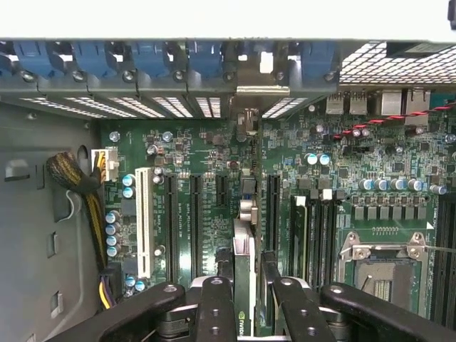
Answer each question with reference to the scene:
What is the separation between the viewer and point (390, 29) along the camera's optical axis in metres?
0.07

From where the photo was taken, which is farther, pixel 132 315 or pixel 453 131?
pixel 453 131

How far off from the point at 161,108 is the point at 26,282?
0.388ft

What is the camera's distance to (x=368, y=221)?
0.23m

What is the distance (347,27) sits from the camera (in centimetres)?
7.2

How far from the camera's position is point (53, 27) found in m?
0.07

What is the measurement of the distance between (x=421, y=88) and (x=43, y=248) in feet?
0.86

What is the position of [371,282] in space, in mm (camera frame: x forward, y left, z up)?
(233, -120, -90)

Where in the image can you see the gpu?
(243, 246)

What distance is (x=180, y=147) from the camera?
222 millimetres

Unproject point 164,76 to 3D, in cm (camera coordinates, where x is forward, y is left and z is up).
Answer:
(11.2, 2.5, 3.9)

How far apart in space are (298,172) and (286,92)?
118mm

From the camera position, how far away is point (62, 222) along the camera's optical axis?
0.592ft

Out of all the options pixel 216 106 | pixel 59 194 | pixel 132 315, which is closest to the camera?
pixel 132 315

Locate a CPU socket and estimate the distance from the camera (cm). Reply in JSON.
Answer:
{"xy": [385, 260], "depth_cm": 23.1}

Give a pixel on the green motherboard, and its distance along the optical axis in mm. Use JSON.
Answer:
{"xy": [206, 150], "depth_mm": 223}

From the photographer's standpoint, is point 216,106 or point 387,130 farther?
point 387,130

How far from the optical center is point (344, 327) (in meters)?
0.09

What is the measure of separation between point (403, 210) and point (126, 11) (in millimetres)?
241

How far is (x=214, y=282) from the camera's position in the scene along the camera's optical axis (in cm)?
10.6
